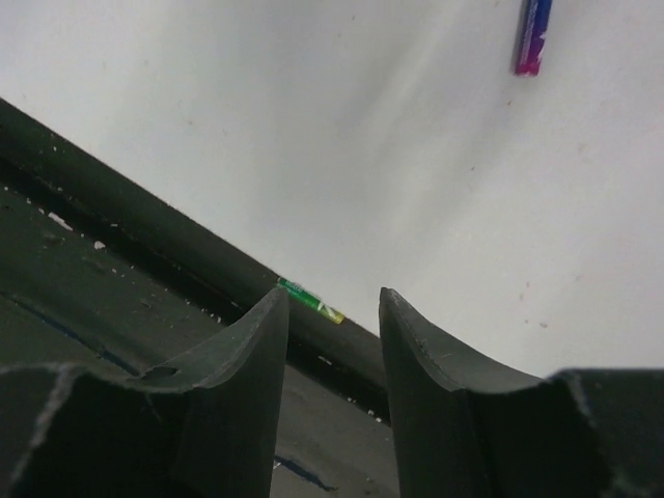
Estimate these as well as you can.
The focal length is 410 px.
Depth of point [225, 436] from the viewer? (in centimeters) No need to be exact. about 7 cm
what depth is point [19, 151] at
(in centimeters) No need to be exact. about 22 cm
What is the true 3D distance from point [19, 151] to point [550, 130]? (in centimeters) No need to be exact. about 28 cm
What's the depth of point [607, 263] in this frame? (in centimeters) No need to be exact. about 20 cm
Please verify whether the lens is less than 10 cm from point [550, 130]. nope
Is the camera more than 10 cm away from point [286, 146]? yep
